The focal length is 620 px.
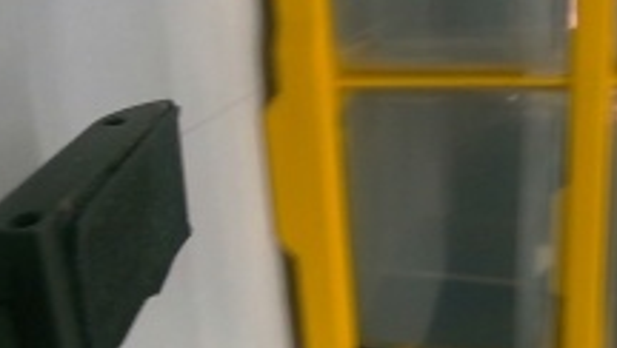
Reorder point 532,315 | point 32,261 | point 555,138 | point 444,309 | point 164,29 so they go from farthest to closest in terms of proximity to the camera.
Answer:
point 444,309 > point 532,315 > point 555,138 > point 164,29 > point 32,261

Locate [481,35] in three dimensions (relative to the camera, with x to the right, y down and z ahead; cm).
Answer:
(5.8, -4.6, 19.9)

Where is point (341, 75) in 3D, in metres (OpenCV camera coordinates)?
(0.012, -0.035, 0.220)

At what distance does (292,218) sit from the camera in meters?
0.24

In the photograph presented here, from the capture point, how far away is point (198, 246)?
19.2 centimetres

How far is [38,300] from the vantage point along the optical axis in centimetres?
6.8

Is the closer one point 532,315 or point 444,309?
point 532,315

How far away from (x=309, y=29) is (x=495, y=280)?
11.5 cm

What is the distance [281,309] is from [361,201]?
2.16 inches

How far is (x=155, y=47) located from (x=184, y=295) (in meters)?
0.07

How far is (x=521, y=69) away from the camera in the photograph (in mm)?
197

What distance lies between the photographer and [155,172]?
0.09 metres

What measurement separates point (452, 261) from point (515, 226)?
2.8 cm

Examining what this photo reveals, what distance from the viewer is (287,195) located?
0.23 m

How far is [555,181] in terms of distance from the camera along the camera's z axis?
0.670 feet

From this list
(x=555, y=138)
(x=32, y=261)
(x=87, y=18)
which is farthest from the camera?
(x=555, y=138)

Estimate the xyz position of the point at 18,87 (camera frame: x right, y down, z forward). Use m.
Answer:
(-0.056, -0.017, 0.126)

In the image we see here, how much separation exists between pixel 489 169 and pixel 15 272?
0.18 meters

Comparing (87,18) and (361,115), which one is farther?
(361,115)

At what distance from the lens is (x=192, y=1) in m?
0.18

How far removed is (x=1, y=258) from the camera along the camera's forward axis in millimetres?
67

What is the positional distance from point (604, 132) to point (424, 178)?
6.5 cm

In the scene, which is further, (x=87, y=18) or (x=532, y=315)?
(x=532, y=315)
